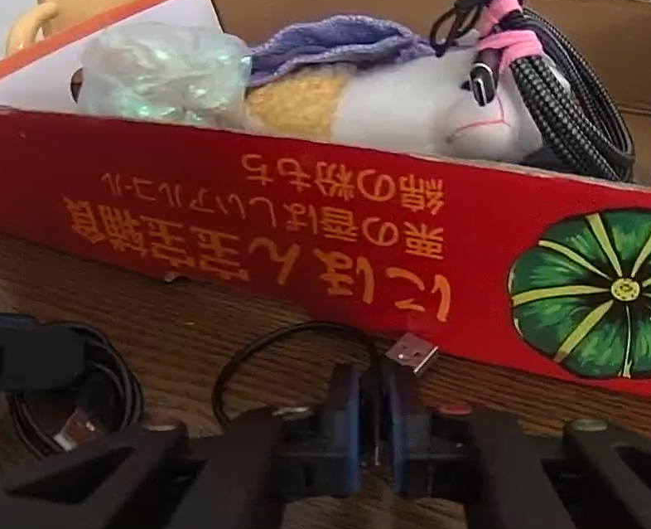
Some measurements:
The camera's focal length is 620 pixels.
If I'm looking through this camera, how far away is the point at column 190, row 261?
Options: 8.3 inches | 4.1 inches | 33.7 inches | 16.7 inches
8.3 inches

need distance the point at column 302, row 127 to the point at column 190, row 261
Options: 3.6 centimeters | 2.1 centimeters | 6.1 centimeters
6.1 centimeters

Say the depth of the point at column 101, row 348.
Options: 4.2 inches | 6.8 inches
6.8 inches

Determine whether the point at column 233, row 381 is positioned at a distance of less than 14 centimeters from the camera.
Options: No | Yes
No

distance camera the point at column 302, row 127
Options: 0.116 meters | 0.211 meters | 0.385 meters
0.211 meters

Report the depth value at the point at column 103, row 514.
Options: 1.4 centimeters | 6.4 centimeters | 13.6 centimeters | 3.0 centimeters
6.4 centimeters

